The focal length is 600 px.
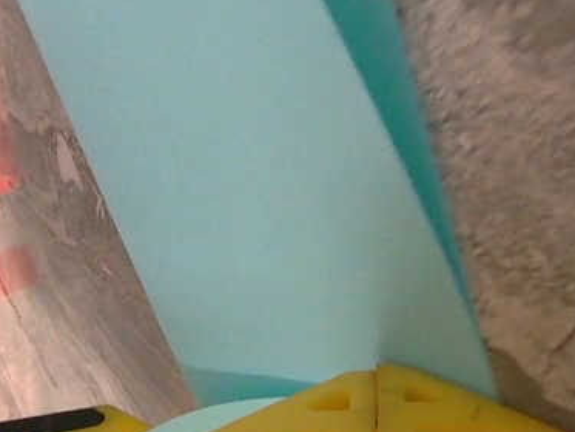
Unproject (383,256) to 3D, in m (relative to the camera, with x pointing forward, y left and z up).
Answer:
(0.083, -0.013, -0.006)

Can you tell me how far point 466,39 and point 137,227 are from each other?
115 mm

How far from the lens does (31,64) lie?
0.212 metres

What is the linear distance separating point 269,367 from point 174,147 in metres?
0.048

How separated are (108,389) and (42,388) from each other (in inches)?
5.66

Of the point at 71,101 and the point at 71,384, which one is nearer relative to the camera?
the point at 71,101

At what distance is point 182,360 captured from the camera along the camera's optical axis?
16.1 centimetres

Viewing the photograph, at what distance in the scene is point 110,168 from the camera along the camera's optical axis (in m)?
0.167

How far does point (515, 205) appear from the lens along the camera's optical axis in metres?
0.066

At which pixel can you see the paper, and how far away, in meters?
(230, 141), 0.106 meters

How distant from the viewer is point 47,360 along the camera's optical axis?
33.1 cm

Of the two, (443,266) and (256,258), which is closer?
(443,266)

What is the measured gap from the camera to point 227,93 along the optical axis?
0.335 feet

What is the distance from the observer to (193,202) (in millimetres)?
126

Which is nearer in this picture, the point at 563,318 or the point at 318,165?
the point at 563,318

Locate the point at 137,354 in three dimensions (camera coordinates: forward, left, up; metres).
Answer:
(0.201, 0.046, -0.043)

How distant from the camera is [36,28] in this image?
18.2cm
